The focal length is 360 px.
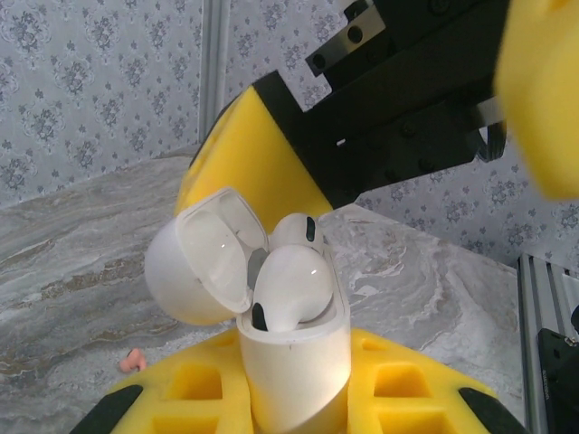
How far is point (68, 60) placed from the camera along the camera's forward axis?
0.538m

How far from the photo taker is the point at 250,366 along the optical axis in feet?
0.204

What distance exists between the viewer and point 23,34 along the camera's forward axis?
477mm

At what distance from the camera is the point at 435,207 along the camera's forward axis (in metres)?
0.704

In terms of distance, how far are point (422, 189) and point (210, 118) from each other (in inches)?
20.26

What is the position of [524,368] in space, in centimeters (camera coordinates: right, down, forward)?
(27.9, 18.3, 42.4)

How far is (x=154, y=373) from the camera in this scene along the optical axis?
0.065 m

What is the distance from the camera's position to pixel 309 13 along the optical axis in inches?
26.49

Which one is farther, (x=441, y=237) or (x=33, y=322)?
(x=441, y=237)

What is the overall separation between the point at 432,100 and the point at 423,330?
0.394 meters

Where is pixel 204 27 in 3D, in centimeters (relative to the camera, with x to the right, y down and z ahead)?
(-19.0, -40.7, 75.3)

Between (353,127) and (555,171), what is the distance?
11.4 centimetres

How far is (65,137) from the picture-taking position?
0.578 m

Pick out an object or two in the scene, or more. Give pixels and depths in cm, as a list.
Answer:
- charging case [294,362]: 5.8 cm
- lid [204,262]: 6.0 cm

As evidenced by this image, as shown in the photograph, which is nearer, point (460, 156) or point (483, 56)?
point (483, 56)

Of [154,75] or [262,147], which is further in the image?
[154,75]

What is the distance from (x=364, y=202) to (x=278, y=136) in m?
0.656

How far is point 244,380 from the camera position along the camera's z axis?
6.3 cm
